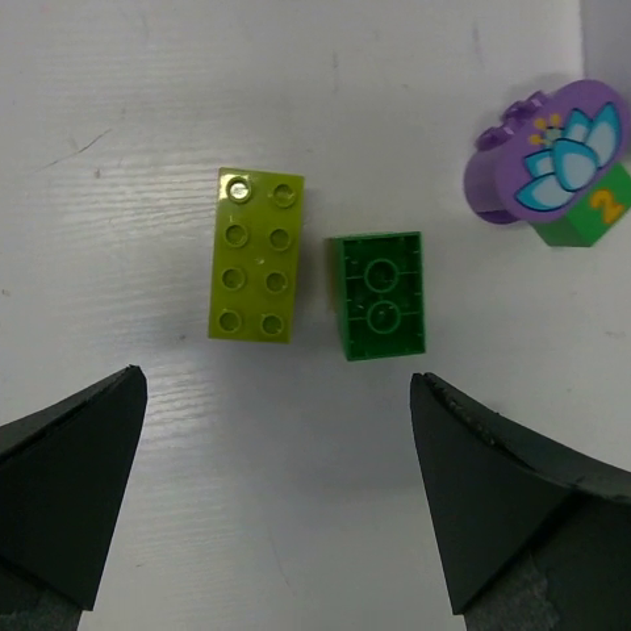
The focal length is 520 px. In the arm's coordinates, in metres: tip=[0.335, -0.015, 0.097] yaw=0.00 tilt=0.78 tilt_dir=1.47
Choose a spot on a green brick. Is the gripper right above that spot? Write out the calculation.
Green brick: pixel (615, 193)
Going straight down, the gripper lands at: (269, 350)
Gap right in the picture ≈ 0.142 m
Gap up in the picture ≈ 0.063 m
Picture right, in the arm's axes = (cos(yaw), sin(yaw)) = (cos(0.00), sin(0.00)) = (1.000, 0.000)
Picture up, in the arm's axes = (-sin(yaw), cos(yaw)) = (0.000, 1.000)
Move = gap right · picture right + gap up · picture up = 0.142 · (1.000, 0.000) + 0.063 · (0.000, 1.000) = (0.142, 0.063) m
New position = tip + move = (0.335, -0.015) + (0.142, 0.063) = (0.477, 0.048) m
Distance to move = √(0.142² + 0.063²) = 0.155 m
Lined up (within 0.02 m)? 0.155 ≥ 0.02, so no
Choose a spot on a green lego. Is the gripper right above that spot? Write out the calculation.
Green lego: pixel (259, 204)
Going straight down, the gripper lands at: (269, 350)
Gap right in the picture ≈ -0.004 m
Gap up in the picture ≈ 0.055 m
Picture right, in the arm's axes = (cos(yaw), sin(yaw)) = (cos(0.00), sin(0.00)) = (1.000, 0.000)
Picture up, in the arm's axes = (-sin(yaw), cos(yaw)) = (0.000, 1.000)
Move = gap right · picture right + gap up · picture up = -0.004 · (1.000, 0.000) + 0.055 · (0.000, 1.000) = (-0.004, 0.055) m
New position = tip + move = (0.335, -0.015) + (-0.004, 0.055) = (0.331, 0.040) m
Distance to move = √((-0.004)² + 0.055²) = 0.055 m
Lined up (within 0.02 m)? 0.055 ≥ 0.02, so no
